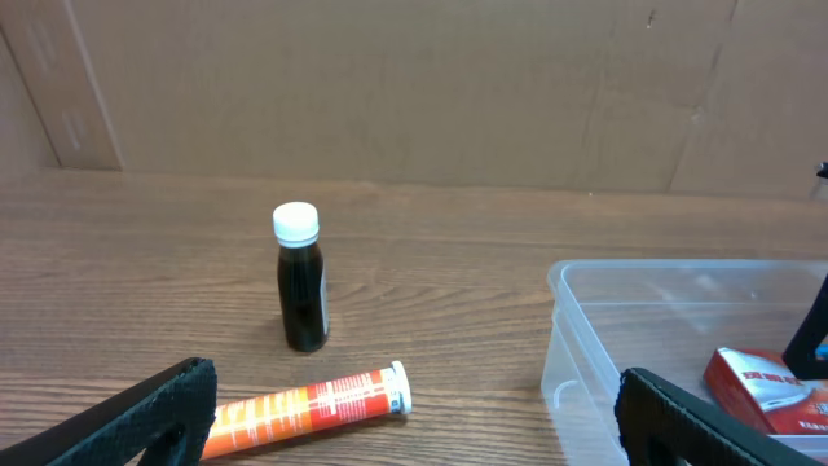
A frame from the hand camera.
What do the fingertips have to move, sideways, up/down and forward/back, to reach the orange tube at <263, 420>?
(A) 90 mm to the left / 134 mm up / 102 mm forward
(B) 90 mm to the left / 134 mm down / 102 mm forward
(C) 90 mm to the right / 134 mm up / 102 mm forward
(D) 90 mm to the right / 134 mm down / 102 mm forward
(B) 90 mm to the left / 134 mm down / 102 mm forward
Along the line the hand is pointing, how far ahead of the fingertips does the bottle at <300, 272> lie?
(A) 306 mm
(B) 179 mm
(B) 179 mm
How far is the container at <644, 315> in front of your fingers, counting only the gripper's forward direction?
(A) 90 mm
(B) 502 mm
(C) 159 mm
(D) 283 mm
(C) 159 mm
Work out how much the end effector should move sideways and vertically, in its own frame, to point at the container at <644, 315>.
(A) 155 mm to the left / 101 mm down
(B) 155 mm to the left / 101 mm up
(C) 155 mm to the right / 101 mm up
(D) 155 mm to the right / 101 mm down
(D) 155 mm to the right / 101 mm down
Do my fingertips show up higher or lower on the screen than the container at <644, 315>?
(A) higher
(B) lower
(B) lower
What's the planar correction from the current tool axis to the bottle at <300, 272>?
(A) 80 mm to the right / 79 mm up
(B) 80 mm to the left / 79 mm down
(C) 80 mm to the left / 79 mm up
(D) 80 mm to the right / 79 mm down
(B) 80 mm to the left / 79 mm down
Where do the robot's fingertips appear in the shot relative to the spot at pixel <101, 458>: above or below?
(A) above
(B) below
(A) above
